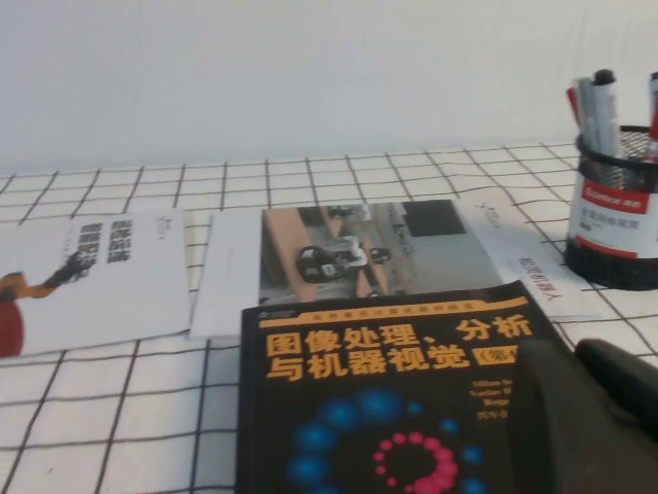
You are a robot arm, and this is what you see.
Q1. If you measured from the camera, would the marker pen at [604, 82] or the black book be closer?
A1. black book

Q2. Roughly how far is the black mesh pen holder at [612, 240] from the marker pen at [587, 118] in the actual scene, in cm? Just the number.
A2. 9.0

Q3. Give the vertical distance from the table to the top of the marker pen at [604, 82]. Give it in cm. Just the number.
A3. 15.2

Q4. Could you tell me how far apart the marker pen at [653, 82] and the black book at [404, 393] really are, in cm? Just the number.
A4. 31.2

